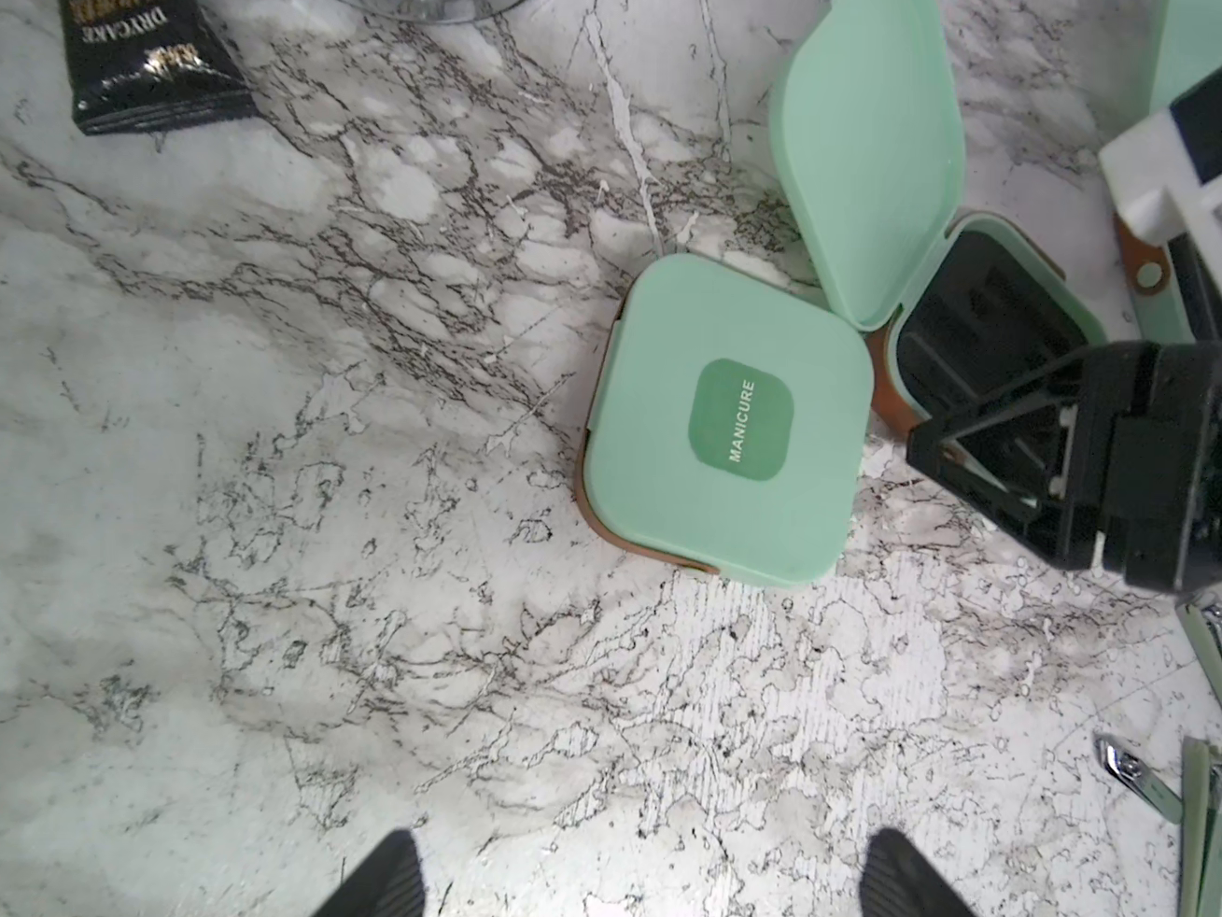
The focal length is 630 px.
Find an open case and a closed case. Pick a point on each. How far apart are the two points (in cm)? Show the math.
Open case: pixel (977, 325), depth ~ 27.2 cm
Closed case: pixel (725, 432), depth ~ 22.9 cm
Offset in the image plane ~ 12.6 cm
Depth offset = 27.2 - 22.9 = 4.3 cm
Total distance = sqrt(offset in the image plane**2 + depth offset**2) = sqrt(12.6**2 + 4.3**2) = 13.3 cm
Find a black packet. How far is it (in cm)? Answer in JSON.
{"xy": [142, 54], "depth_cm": 20.2}
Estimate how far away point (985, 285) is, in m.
0.273
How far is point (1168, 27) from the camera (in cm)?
29.9
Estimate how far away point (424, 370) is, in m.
0.232
